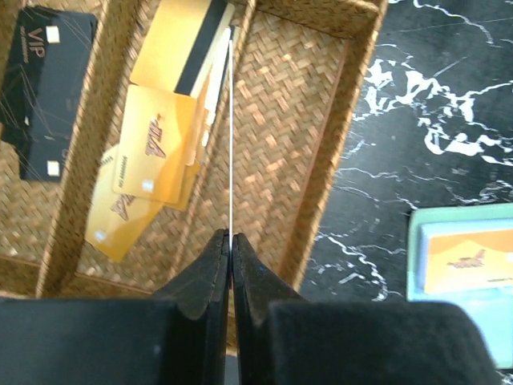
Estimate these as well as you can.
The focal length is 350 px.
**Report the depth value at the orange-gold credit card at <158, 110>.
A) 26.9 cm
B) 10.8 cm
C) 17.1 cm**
A) 26.9 cm

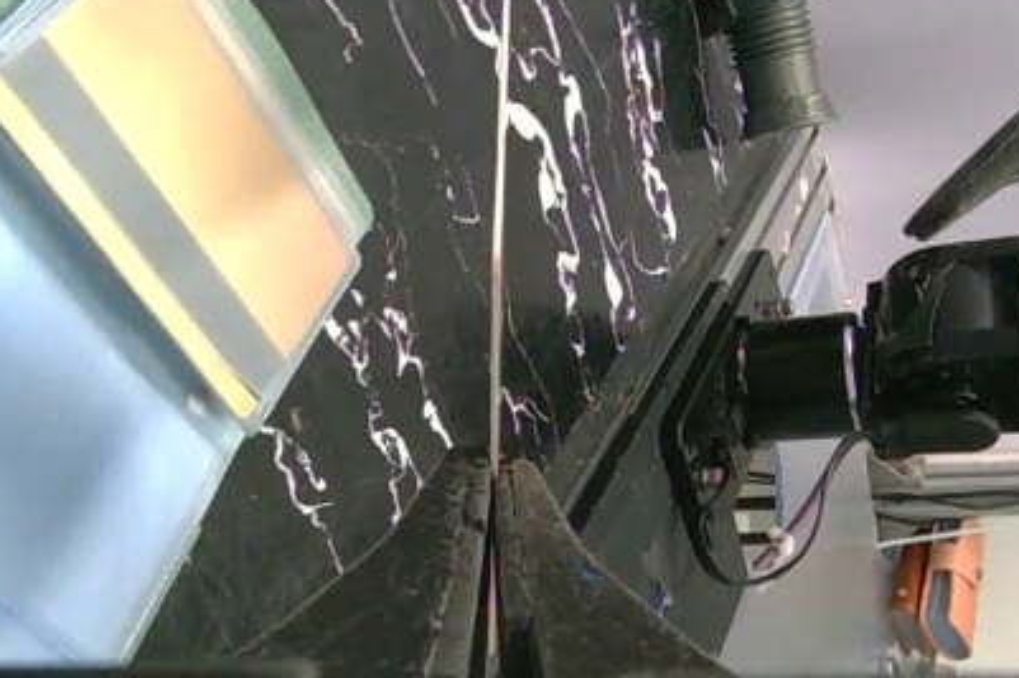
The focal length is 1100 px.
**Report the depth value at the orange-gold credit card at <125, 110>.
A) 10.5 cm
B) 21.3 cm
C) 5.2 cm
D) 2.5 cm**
B) 21.3 cm

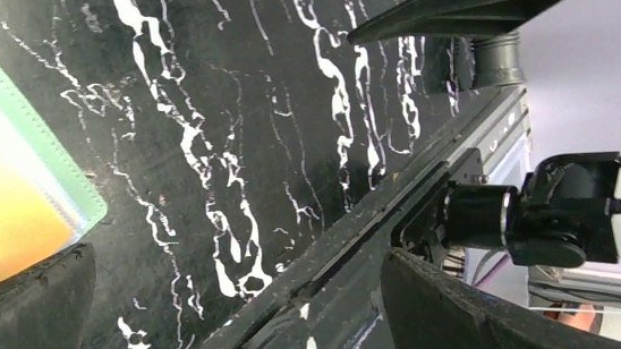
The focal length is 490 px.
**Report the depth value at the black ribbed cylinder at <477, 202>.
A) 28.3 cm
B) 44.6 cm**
B) 44.6 cm

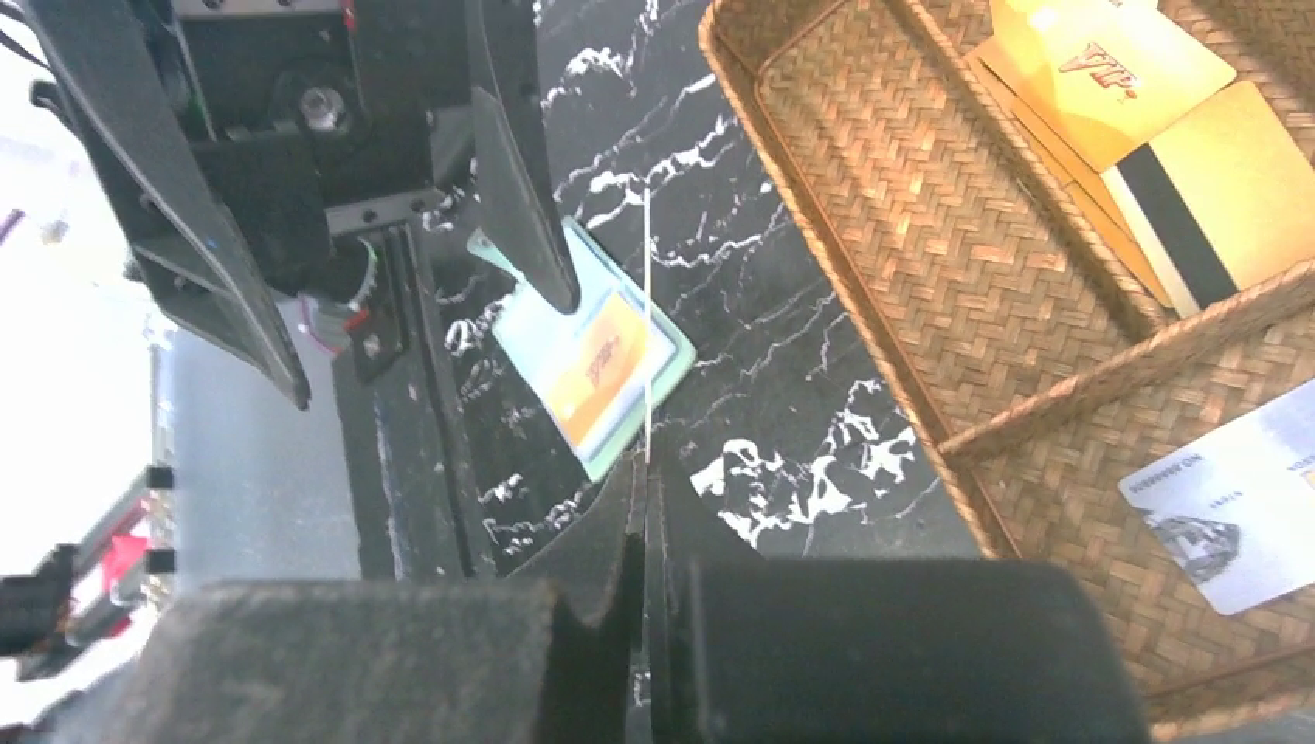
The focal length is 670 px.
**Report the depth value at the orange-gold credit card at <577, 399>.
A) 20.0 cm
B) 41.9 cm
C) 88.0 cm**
B) 41.9 cm

